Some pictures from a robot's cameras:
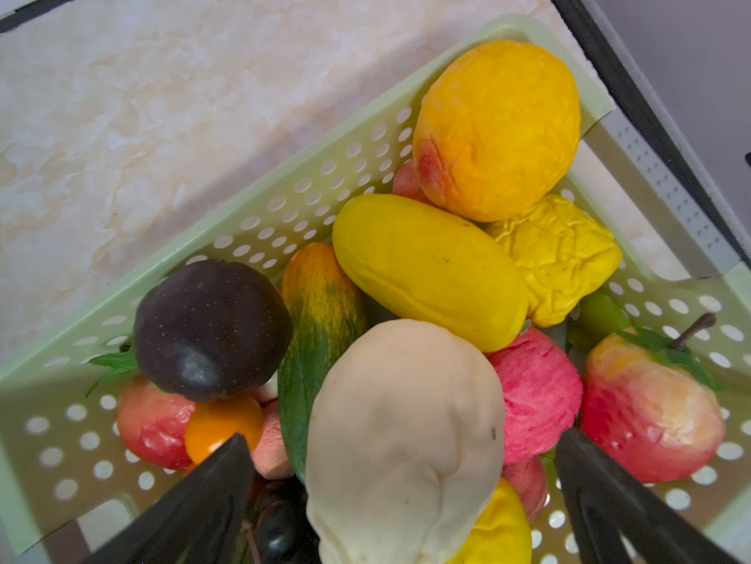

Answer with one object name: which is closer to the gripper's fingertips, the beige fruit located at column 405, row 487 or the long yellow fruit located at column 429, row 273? beige fruit
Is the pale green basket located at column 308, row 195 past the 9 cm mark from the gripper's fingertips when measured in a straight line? yes
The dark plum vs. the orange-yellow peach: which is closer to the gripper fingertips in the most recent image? dark plum
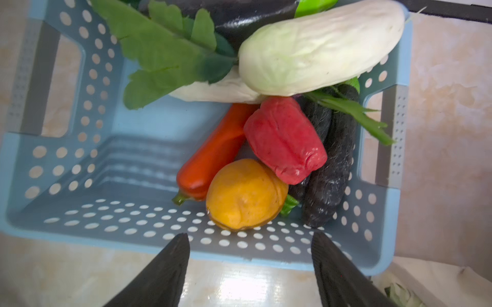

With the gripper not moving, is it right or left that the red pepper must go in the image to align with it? left
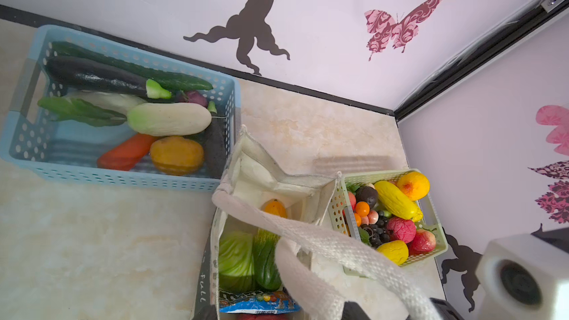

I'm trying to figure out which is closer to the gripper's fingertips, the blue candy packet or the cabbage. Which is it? blue candy packet
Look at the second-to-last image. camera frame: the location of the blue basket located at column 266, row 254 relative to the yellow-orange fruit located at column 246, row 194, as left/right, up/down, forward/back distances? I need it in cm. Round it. 2 to the right, then 4 down, then 1 back
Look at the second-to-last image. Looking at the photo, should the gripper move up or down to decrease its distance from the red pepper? up
